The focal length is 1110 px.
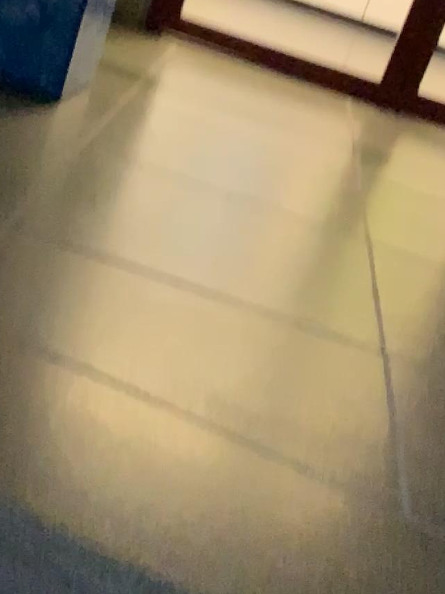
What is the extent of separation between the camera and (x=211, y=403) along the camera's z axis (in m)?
1.63

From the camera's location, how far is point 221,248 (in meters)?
2.28

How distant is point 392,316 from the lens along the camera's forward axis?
2262mm

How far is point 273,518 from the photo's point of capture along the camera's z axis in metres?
1.40

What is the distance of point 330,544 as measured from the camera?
1394mm

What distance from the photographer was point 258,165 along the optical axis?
301 cm

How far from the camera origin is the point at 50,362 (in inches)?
62.3

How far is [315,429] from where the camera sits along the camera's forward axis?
5.47ft
